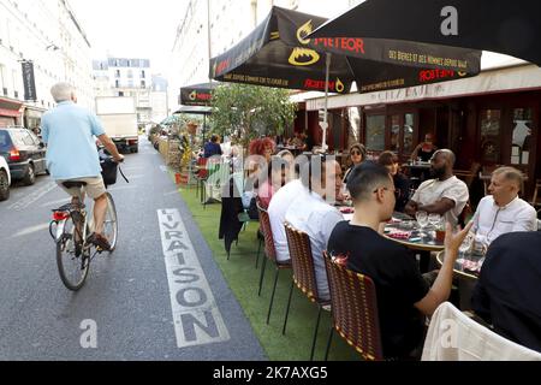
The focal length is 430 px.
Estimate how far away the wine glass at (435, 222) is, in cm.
396.5
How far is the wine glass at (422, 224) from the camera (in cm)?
386.1
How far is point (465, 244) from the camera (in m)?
3.260
